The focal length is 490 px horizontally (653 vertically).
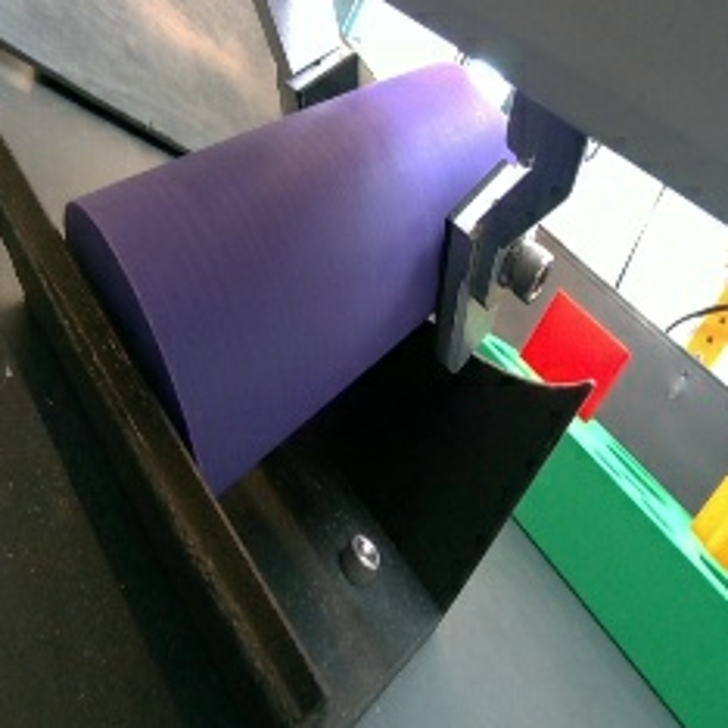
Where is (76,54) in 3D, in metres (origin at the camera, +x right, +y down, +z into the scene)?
(-0.163, -0.132, 0.274)

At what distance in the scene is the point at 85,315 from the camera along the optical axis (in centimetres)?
8.2

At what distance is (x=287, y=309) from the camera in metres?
0.093

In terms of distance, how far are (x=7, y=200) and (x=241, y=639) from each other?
0.258ft

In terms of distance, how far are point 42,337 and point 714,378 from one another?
1.856 ft

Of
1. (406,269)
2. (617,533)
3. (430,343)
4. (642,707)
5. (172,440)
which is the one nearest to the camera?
(172,440)

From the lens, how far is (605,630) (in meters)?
0.252

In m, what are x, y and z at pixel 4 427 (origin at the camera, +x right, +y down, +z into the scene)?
(-0.076, 0.010, 0.102)

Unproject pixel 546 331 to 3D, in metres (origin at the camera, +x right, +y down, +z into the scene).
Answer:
(0.144, -0.019, 0.382)

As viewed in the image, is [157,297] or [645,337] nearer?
[157,297]

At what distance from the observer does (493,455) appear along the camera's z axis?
5.62 inches

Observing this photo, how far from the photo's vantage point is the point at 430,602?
0.486 ft

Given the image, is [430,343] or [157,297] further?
[430,343]

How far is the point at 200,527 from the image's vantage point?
0.214 feet

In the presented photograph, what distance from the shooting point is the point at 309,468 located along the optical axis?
0.510ft

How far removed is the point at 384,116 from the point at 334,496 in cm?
8.6

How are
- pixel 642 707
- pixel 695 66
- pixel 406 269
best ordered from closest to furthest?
pixel 695 66
pixel 406 269
pixel 642 707

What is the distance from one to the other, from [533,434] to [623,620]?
0.163 m

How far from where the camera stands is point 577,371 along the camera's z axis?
368 millimetres

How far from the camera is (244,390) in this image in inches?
3.54

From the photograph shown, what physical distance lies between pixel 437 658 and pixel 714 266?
3.973 ft

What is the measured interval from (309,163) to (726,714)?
0.870 ft

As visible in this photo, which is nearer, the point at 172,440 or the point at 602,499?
the point at 172,440
